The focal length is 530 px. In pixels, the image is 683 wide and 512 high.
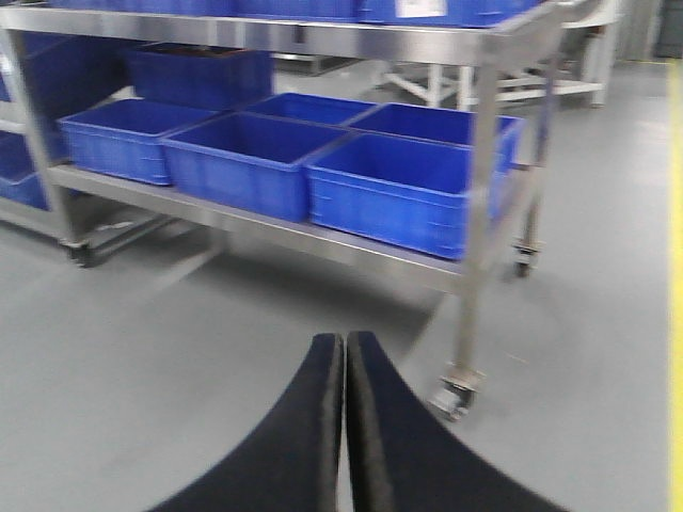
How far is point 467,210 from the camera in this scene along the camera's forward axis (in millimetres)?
1087

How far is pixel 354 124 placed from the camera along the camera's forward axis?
1.670 metres

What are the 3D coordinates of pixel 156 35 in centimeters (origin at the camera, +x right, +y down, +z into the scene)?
(-42.5, -47.4, 124.3)

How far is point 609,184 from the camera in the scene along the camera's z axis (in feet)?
8.407

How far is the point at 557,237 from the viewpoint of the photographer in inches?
83.00

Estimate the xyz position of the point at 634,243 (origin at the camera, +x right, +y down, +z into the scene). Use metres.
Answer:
(1.141, 0.020, 2.054)

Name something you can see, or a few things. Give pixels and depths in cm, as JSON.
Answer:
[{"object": "bins", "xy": [395, 196], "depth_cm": 121.1}]

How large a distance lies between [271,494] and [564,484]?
1.276 metres

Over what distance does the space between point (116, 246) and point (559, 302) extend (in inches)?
64.09

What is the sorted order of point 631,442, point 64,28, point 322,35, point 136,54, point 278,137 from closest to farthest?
point 322,35 < point 631,442 < point 64,28 < point 278,137 < point 136,54

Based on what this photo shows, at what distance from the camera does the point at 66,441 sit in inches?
49.09

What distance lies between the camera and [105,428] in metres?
1.282

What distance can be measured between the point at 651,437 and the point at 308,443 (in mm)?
1442

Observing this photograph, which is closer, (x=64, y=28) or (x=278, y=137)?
(x=64, y=28)

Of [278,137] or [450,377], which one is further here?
[278,137]

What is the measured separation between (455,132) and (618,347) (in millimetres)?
802

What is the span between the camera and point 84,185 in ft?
5.738

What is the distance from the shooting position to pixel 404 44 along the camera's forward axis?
0.939 metres
